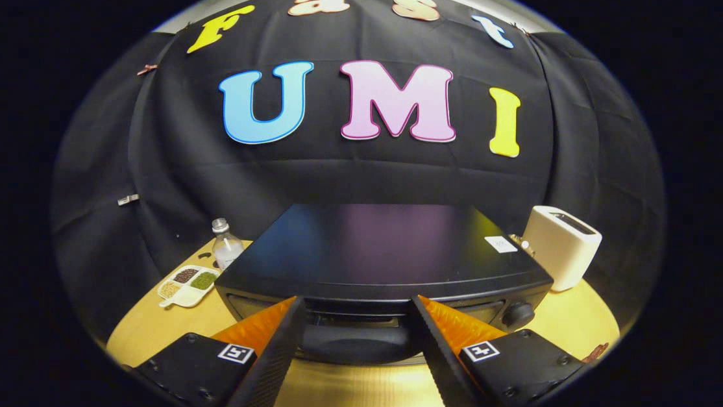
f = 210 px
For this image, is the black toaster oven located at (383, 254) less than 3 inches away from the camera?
nope

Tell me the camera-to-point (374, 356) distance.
around 4.2 inches

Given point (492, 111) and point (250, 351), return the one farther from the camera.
point (492, 111)

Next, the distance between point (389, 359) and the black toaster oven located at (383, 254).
around 4.4 inches

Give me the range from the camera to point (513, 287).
around 5.3 inches

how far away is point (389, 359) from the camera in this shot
around 4.2 inches

